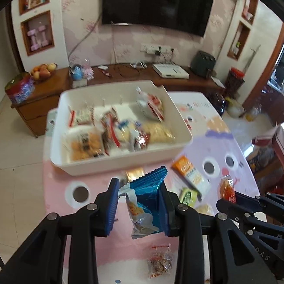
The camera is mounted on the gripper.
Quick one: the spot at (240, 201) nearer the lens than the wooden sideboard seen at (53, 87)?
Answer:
Yes
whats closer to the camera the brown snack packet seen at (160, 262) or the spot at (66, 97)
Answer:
The brown snack packet seen at (160, 262)
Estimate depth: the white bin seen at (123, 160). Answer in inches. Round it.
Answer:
Approx. 11 in
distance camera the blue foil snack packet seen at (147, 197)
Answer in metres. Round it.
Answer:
Approx. 0.10 m
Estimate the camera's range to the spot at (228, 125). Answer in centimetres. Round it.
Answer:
Approx. 153 cm
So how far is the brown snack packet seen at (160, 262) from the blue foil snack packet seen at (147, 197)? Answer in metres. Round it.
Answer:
Approx. 0.25 m
